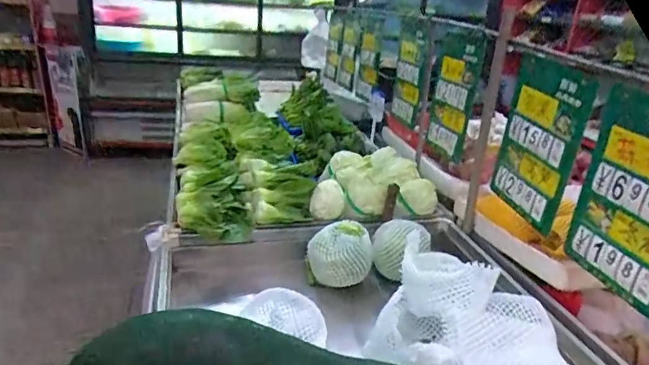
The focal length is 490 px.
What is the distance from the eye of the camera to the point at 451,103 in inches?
60.22

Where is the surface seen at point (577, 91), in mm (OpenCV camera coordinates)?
(514, -184, 986)

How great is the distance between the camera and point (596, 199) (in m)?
0.938

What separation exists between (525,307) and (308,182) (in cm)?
66.5

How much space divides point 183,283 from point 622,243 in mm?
976

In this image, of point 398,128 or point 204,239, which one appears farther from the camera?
point 398,128

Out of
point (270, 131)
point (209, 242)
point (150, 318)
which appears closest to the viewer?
point (150, 318)

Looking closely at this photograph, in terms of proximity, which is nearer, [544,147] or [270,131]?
[544,147]

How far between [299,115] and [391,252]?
4.343ft

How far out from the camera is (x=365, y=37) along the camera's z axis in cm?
254.1

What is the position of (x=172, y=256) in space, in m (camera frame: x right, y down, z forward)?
(-0.376, 0.184, 1.205)

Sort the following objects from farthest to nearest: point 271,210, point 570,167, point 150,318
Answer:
point 271,210
point 570,167
point 150,318

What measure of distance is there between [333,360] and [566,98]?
722 millimetres

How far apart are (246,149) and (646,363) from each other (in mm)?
1266

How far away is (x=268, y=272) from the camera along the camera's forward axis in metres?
1.222

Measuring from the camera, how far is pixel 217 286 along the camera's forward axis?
1233 millimetres

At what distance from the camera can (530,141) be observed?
3.737 ft

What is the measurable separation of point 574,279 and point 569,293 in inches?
1.66

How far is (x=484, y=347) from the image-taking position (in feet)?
2.698

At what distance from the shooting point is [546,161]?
3.570 feet

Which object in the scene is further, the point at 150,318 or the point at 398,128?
the point at 398,128

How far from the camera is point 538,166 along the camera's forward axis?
1114 millimetres

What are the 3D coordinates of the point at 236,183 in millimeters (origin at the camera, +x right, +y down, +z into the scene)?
(-245, 3, 1346)
